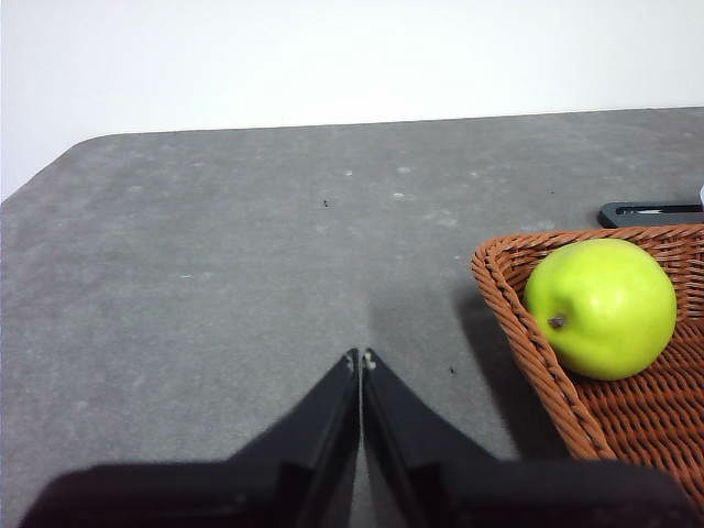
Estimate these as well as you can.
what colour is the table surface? Mottled dark grey
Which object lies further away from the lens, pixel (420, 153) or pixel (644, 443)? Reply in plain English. Pixel (420, 153).
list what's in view A green apple in a brown wicker basket, a flat dark object behind it, a grey surface and the black gripper fingers.
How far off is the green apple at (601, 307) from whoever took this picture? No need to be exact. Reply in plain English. Looks like 240 mm.
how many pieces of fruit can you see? There is one piece of fruit in view.
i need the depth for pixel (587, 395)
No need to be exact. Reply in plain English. It's about 268 mm away.
